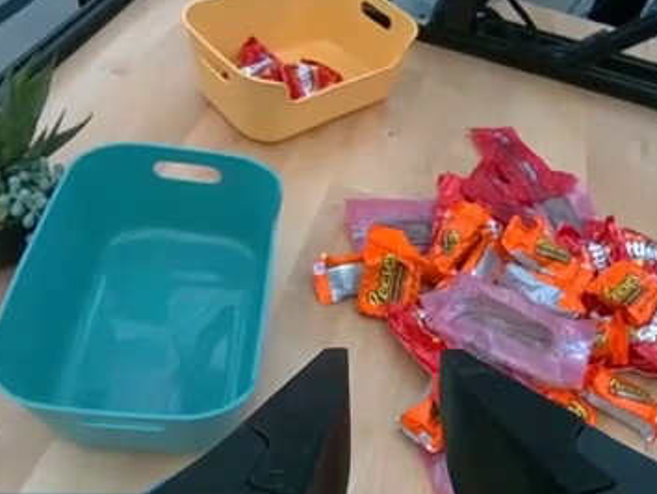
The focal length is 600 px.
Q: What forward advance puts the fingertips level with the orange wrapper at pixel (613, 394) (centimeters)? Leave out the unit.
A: 27.5
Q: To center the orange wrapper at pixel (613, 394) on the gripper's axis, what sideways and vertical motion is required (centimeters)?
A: right: 17.7 and down: 17.1
